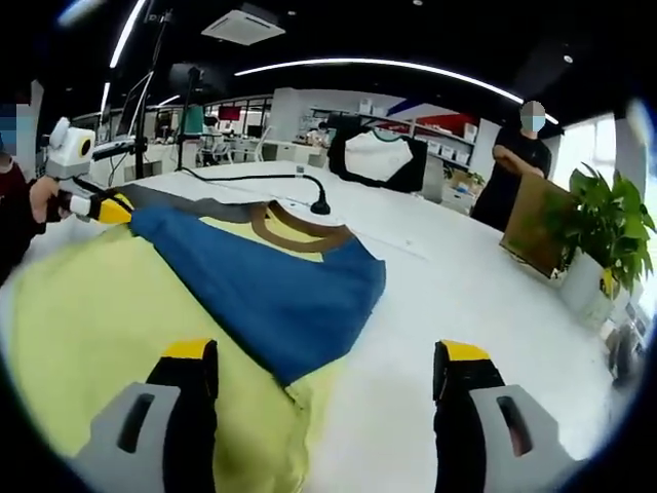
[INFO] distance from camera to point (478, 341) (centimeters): 15.8
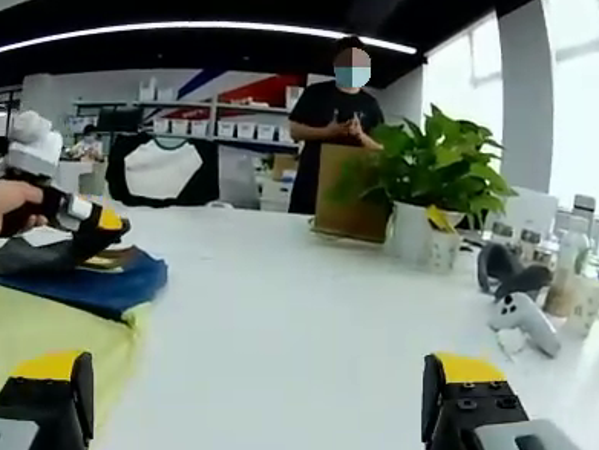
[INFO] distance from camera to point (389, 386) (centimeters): 26.8
